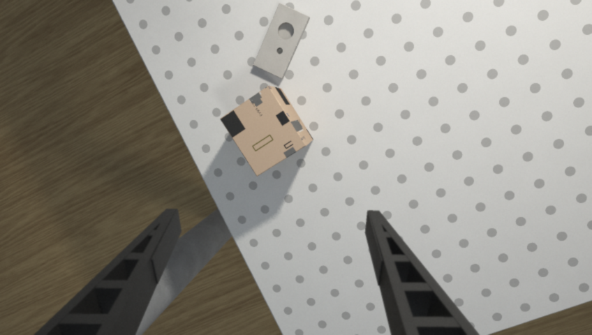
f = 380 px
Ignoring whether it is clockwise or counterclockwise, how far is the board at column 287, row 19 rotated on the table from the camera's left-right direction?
About 65°
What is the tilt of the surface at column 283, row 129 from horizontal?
About 0°
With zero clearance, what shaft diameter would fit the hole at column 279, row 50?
About 0.7 centimetres
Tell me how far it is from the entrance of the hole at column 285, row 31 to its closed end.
About 0.7 centimetres
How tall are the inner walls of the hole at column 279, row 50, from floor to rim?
About 0.8 centimetres
